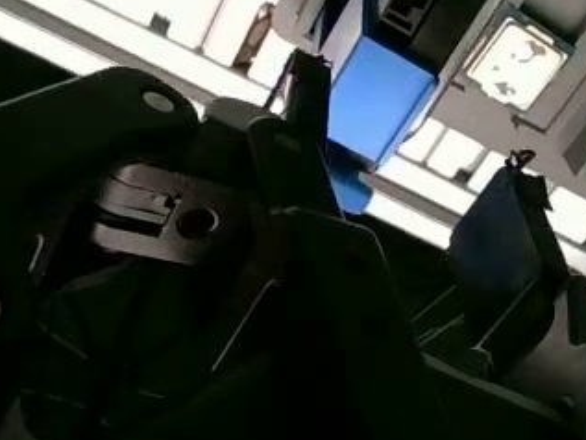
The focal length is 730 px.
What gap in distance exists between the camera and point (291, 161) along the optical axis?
11.2cm

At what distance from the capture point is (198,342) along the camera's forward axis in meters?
0.101

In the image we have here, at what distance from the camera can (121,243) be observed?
4.03 inches

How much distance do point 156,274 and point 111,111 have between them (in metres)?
0.024

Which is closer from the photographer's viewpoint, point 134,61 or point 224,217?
point 224,217

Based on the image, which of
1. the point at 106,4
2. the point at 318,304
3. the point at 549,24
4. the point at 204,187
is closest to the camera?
the point at 318,304

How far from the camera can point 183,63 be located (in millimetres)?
337

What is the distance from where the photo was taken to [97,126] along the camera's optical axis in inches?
3.83

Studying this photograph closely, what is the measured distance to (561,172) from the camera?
0.341 meters

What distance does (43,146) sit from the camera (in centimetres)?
9.0

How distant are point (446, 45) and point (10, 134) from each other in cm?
10.7

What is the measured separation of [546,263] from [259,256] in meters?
0.053

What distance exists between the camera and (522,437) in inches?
3.32

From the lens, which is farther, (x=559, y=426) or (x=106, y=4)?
(x=106, y=4)

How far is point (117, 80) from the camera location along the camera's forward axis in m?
0.108

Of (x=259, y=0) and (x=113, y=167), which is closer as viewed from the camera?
(x=113, y=167)

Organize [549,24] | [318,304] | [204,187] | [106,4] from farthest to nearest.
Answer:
[106,4] > [549,24] > [204,187] > [318,304]

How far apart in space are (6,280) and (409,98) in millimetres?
117

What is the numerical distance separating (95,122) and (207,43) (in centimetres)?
24.3

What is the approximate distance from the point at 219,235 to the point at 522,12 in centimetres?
23.8

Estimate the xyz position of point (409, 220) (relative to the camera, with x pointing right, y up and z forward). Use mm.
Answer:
(60, 0, 370)

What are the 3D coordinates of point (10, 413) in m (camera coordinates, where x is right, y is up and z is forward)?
(-0.027, -0.018, 0.071)

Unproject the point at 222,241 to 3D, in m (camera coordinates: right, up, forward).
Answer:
(-0.010, -0.003, 0.106)
